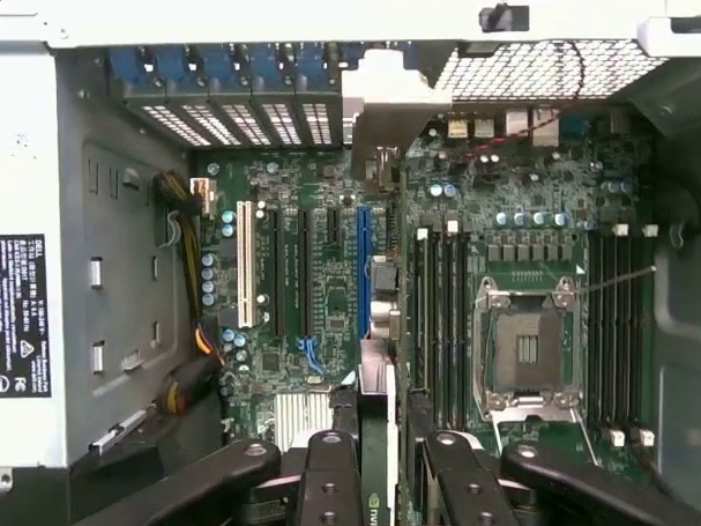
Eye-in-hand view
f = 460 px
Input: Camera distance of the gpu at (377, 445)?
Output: Approx. 5 inches.
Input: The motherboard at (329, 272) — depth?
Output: Approx. 13 inches.
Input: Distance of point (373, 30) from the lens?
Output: Approx. 7 inches.
